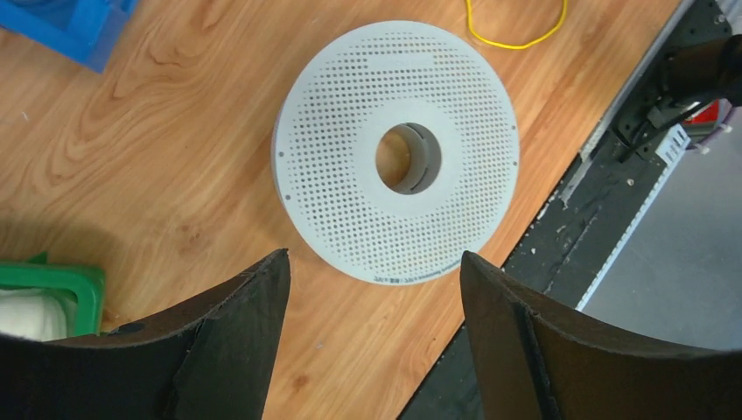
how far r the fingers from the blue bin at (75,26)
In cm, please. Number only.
22.9

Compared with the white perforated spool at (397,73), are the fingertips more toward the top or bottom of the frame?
bottom

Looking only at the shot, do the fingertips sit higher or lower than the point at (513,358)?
higher

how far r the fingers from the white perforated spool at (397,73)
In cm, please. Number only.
17.5

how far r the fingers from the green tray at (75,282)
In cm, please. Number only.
20.9

